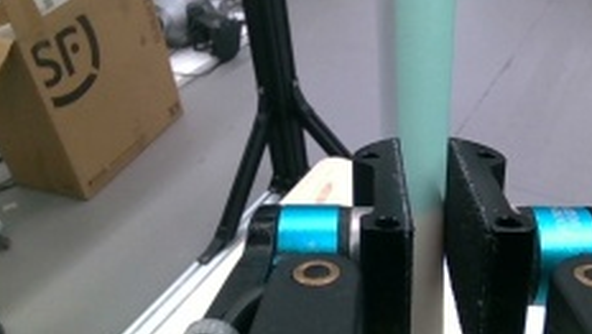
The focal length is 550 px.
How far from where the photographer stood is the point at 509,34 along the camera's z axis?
2336mm

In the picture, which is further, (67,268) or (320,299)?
(67,268)

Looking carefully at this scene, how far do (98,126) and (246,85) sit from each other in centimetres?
66.5

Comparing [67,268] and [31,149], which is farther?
[31,149]

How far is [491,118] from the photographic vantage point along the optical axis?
5.934ft

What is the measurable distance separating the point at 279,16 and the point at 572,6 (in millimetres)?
1839

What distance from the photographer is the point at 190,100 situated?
85.31 inches

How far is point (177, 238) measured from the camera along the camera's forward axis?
155.1cm

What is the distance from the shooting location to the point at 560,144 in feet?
5.402

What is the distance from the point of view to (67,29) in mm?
1552

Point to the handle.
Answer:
[417,8]

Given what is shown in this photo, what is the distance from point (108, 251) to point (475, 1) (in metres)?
2.099

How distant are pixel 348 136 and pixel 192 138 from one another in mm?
537

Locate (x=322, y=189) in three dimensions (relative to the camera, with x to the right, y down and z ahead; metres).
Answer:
(0.035, 0.029, 0.695)

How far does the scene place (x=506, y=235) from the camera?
7.3 centimetres

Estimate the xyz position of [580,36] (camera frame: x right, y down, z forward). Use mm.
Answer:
(1223, -562, 2230)

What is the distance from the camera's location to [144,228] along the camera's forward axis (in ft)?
5.258
